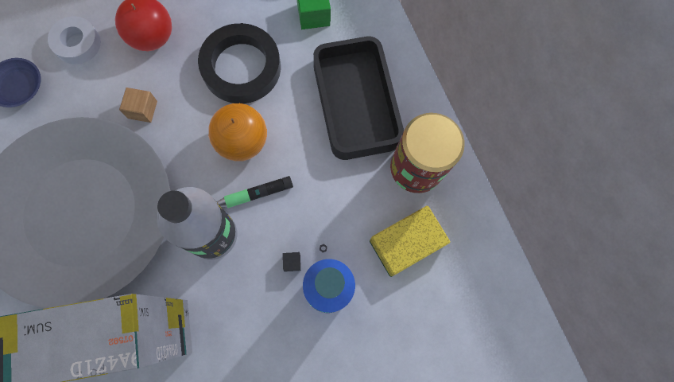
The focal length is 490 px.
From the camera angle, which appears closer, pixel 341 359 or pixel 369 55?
pixel 341 359

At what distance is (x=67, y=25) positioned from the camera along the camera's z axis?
695 millimetres

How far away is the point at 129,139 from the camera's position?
65.5 centimetres

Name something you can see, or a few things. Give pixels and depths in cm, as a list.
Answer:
- bowl [17, 82]: 68.7 cm
- marker [256, 192]: 64.7 cm
- cube [292, 262]: 62.0 cm
- block [314, 13]: 69.3 cm

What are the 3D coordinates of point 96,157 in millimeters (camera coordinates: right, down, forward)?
(-326, -46, 663)

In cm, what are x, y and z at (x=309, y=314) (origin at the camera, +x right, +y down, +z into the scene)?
(-3.5, 15.8, 62.6)

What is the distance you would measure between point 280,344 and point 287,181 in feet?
0.69

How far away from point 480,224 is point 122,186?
484mm

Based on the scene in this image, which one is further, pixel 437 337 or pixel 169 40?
pixel 169 40

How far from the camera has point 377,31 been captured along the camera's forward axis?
730 mm

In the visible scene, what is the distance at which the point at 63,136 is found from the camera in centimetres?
65.7

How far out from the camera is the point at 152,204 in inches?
25.25

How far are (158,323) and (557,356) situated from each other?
486 mm

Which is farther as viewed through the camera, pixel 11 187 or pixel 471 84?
pixel 471 84

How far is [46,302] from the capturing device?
598mm

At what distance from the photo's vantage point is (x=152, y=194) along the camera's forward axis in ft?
2.11

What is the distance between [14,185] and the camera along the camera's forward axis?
0.65 m

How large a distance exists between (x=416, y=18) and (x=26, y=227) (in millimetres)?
1050
